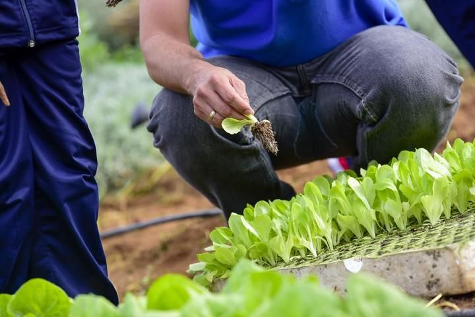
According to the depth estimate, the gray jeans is 2.26 metres from the camera.
